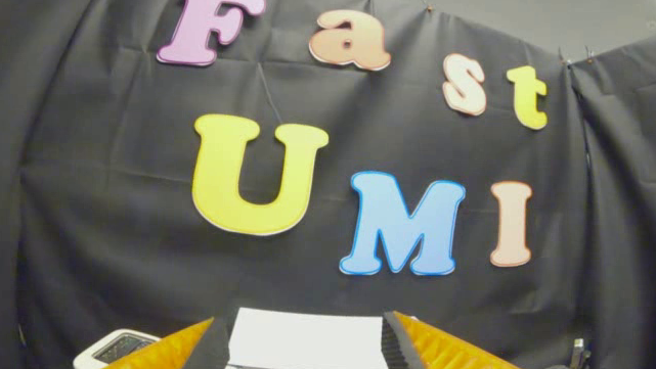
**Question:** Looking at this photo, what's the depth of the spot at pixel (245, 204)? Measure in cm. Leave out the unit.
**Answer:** 81.2

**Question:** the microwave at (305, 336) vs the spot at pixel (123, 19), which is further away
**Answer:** spot at pixel (123, 19)

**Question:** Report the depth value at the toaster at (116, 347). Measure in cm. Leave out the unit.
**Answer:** 47.7

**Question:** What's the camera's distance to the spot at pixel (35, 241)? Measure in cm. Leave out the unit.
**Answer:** 61.8

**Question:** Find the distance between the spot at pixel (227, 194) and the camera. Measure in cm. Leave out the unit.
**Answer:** 80.5

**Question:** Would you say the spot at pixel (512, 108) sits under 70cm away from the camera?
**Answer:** no

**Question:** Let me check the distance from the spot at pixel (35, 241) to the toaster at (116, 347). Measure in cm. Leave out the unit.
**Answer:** 44.9

